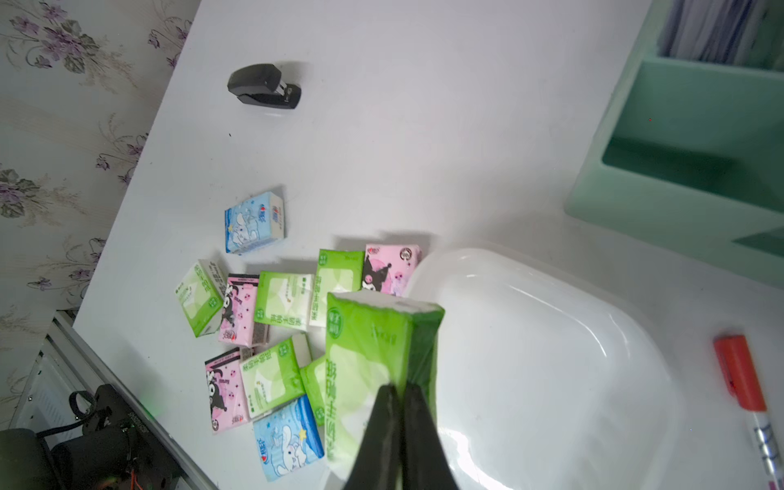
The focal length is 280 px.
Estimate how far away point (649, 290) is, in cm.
19.9
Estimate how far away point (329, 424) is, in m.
0.107
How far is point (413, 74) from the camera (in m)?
0.303
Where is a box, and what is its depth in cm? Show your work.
Position in the image: (254, 218)
Endpoints: (225, 232), (283, 212)
Span in pixels = √((283 − 225)² + (232 − 212)²) = 61 px
Physical span ≈ 7.5 cm
Depth = focal length × physical span ÷ span in pixels = 280 × 7.5 ÷ 61 = 34.4 cm
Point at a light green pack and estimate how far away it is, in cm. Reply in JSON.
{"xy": [284, 290], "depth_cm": 28.2}
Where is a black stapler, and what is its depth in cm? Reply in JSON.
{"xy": [257, 85], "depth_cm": 33.3}
